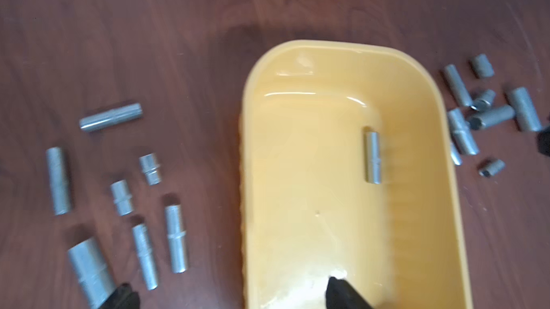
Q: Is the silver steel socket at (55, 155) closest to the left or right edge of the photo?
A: left
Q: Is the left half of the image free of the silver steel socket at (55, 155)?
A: no
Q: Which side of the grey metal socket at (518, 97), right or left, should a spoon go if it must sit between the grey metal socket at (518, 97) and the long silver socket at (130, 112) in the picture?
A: left
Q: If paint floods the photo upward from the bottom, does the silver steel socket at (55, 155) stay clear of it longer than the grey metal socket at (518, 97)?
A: no
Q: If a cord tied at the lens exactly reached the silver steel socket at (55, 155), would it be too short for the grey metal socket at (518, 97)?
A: yes
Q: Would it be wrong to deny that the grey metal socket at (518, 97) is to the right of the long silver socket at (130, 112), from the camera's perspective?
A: yes
